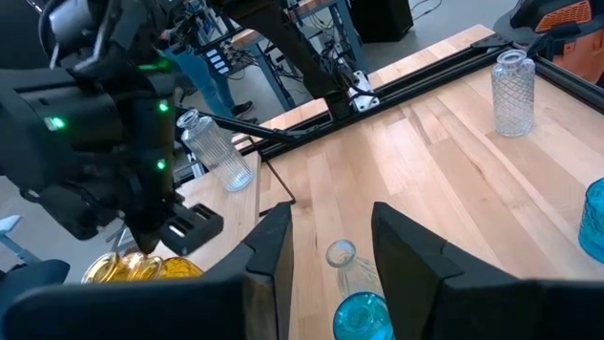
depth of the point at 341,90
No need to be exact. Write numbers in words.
sixty-nine centimetres
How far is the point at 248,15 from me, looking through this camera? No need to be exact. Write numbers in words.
forty-seven centimetres
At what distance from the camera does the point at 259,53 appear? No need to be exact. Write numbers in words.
one hundred ninety-one centimetres
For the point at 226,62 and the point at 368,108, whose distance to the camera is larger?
the point at 226,62
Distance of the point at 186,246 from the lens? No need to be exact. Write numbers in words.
twenty-eight centimetres
